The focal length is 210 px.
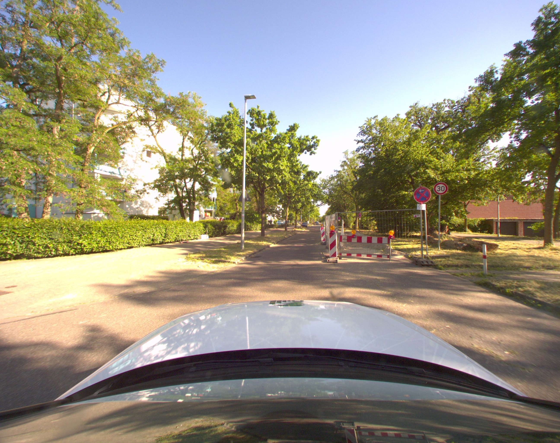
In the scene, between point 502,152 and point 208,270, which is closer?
point 208,270

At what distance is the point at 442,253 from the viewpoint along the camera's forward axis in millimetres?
8996

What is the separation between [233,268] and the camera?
775 cm

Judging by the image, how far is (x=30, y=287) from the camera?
5.18 metres

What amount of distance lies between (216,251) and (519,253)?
1367 centimetres

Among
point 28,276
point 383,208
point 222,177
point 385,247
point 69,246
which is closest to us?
point 28,276

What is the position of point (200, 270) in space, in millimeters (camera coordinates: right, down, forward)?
(-2912, 1717, 7329)

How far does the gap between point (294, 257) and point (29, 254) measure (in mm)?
10435

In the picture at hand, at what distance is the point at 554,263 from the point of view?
683cm

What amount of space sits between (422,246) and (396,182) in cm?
712

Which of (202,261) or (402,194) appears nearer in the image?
(202,261)

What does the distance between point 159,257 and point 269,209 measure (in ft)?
113

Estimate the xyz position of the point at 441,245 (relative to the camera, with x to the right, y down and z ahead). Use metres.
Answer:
(8.33, 1.34, 11.10)

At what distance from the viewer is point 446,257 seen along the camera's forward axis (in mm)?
7950

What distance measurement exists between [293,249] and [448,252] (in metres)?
7.37

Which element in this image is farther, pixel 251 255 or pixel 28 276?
pixel 251 255

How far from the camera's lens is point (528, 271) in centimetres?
635

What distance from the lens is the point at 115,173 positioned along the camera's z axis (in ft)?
81.4

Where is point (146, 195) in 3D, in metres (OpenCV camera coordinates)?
(-19.56, -3.51, 29.88)

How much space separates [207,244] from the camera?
13.9 meters

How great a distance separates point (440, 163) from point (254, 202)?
30.3 meters

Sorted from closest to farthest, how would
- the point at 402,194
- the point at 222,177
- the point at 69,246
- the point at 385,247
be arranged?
the point at 69,246 < the point at 385,247 < the point at 402,194 < the point at 222,177

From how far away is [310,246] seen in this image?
45.1 feet
